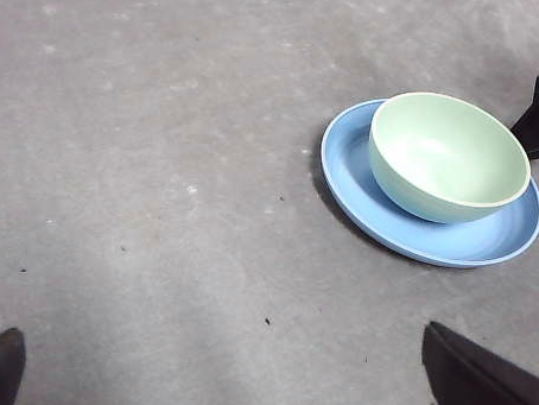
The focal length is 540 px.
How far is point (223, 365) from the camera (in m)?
0.369
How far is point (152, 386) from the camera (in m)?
0.352
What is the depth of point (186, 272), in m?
0.410
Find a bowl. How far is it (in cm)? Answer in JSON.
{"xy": [449, 156], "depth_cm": 51.9}
